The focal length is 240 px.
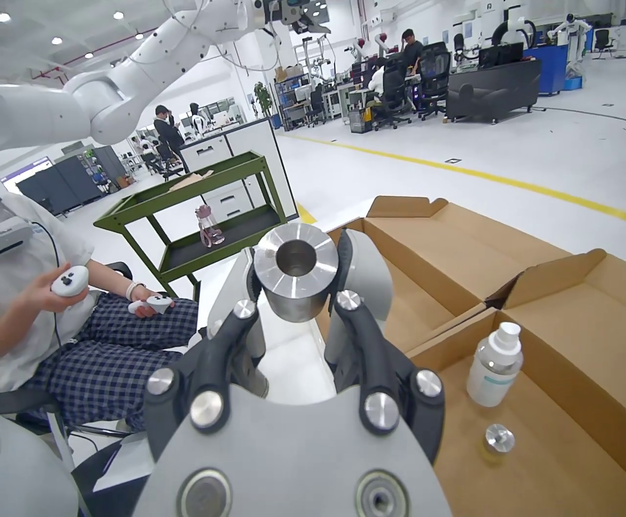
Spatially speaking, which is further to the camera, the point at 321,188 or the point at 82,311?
the point at 321,188

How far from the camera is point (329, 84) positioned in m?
5.353

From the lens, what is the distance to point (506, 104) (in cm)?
278.8

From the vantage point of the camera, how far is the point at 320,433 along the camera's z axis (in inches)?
2.12

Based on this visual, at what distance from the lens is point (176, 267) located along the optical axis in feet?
3.525

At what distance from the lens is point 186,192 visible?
36.75 inches

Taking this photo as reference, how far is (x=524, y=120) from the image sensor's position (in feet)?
8.990

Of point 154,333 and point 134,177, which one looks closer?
point 154,333

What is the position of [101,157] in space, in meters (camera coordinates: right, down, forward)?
(-4.318, -1.993, 4.874)

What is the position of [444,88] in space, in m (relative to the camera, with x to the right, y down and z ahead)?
(2.390, -2.699, 3.688)

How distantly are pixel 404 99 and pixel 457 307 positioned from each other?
16.086 ft

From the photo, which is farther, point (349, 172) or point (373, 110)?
point (373, 110)

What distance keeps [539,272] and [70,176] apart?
701.1 centimetres

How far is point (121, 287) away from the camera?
717mm

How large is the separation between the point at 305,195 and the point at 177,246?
1628mm

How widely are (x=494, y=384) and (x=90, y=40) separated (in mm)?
8396

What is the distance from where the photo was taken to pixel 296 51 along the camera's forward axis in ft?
18.227

